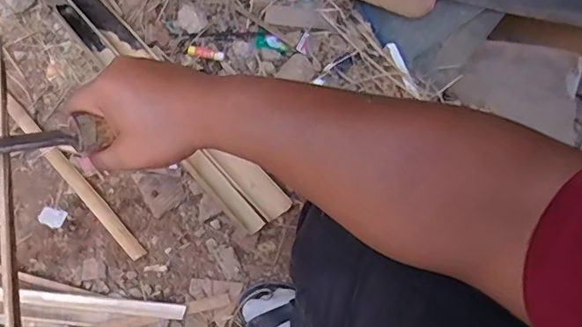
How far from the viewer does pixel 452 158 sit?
319mm

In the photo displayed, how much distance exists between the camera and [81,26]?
1.014 m

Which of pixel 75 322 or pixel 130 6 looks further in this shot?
pixel 130 6

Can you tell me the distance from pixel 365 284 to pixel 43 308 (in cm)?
57.5

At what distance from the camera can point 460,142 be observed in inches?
12.60

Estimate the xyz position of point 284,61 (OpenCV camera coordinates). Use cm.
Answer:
(-1.6, -20.1, 101.4)

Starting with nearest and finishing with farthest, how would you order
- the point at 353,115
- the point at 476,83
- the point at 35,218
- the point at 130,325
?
1. the point at 353,115
2. the point at 130,325
3. the point at 35,218
4. the point at 476,83

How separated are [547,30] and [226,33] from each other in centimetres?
56.8

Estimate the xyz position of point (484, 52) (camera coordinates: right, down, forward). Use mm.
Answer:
(330, -192, 934)

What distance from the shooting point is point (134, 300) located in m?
0.780

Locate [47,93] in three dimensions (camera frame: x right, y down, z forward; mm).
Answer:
(-495, -141, 983)

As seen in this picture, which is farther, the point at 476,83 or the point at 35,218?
the point at 476,83

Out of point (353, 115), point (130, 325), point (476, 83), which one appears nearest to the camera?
point (353, 115)

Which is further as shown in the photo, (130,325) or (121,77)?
(130,325)

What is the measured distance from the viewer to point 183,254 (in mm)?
838

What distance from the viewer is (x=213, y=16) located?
3.434ft

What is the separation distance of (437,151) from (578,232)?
8.3cm

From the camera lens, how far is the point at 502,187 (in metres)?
0.315

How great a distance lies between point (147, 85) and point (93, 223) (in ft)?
1.921

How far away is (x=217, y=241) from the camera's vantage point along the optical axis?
0.850 meters

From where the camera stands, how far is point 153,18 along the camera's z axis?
3.427ft

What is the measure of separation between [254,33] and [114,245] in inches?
19.72

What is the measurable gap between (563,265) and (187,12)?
35.21 inches
